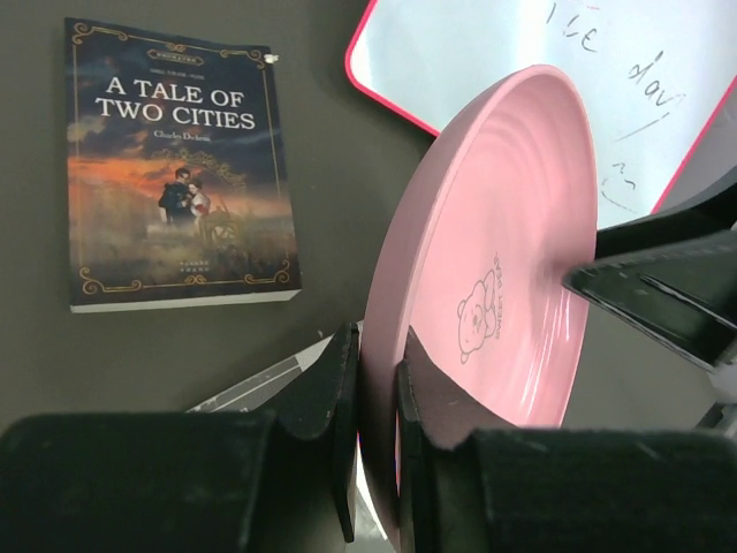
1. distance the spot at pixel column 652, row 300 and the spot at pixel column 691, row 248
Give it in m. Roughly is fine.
0.03 m
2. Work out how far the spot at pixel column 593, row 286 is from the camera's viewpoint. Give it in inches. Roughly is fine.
9 in
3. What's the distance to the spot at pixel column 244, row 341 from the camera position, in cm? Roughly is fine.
33 cm
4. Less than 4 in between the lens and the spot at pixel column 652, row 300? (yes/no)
no
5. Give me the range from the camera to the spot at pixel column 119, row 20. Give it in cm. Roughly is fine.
35 cm
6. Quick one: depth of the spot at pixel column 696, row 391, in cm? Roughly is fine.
60 cm
